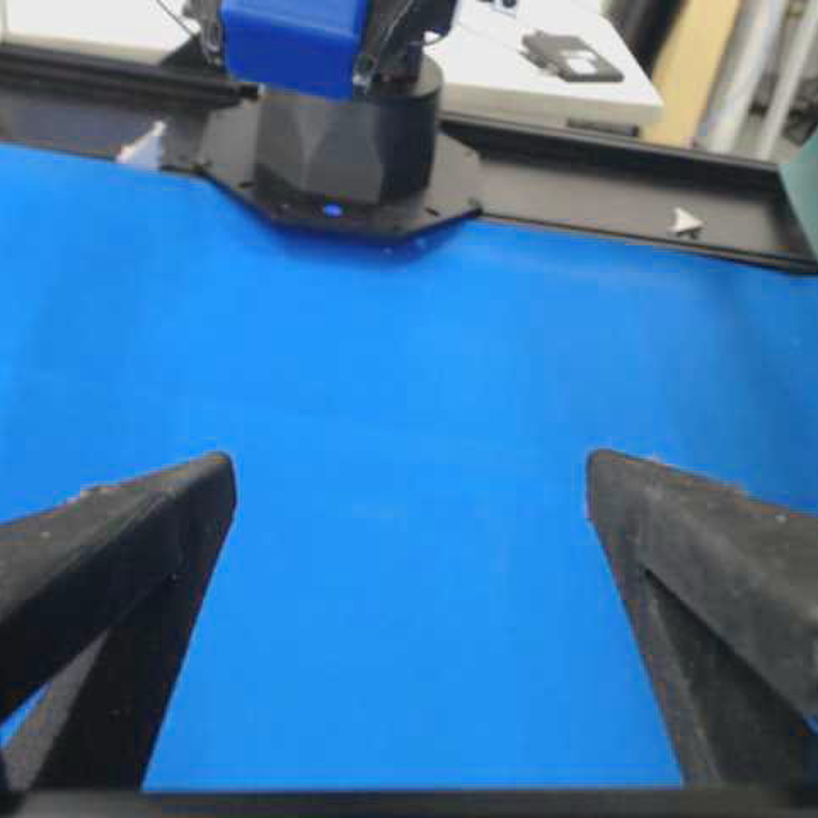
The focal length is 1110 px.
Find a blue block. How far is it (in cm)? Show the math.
Position in the image: (288, 43)
Opposite edges: (225, 49), (358, 49)
Span in pixels = 358 - 225 = 133 px
Actual span ≈ 4.2 cm
Distance from the camera = focal length · actual span / span in pixels = 1110 · 4.2 / 133 = 35.1 cm
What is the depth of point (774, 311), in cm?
75.3
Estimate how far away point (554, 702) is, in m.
0.478
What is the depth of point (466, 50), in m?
1.139
